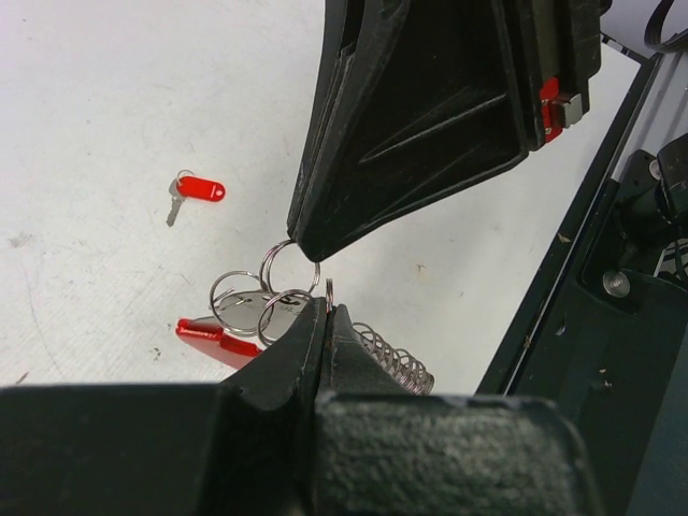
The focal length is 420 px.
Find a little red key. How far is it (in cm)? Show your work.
Location: (195, 187)
Opposite edges: (177, 184), (225, 192)
Apparent size = sqrt((225 - 177)^2 + (192 - 184)^2) = 49 px
Physical size: about 4.8 cm
Depth = focal length * physical size / apparent size = 420 * 4.8 / 49 = 41.1 cm
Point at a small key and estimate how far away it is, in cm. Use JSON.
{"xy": [177, 199], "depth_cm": 42.7}
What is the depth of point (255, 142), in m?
0.46
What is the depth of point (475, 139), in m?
0.13
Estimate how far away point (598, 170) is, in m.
0.50
